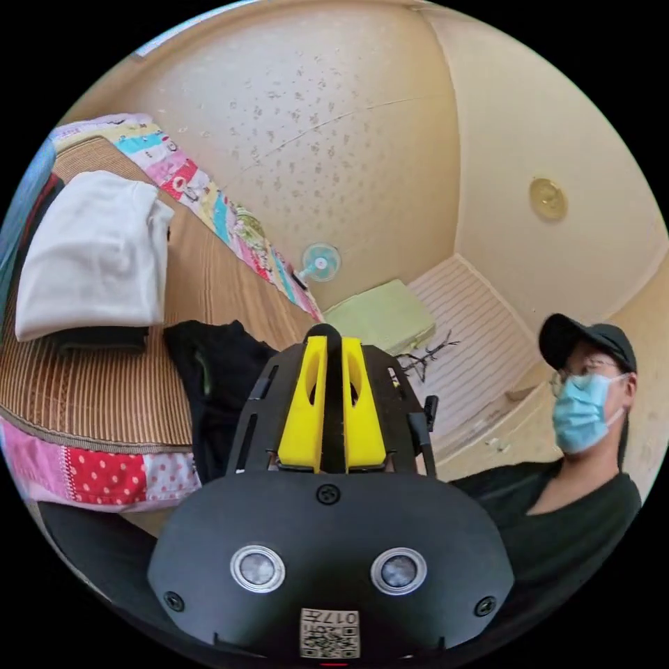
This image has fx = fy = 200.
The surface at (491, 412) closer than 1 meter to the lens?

No.

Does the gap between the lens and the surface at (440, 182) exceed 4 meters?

No.

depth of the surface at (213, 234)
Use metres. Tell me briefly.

Depth: 0.69 meters.

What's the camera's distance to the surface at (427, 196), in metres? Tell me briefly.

Around 1.83 meters.

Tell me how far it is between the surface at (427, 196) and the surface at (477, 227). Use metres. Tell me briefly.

Close to 0.97 meters.

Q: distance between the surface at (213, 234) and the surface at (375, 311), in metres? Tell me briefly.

2.20 meters or so.

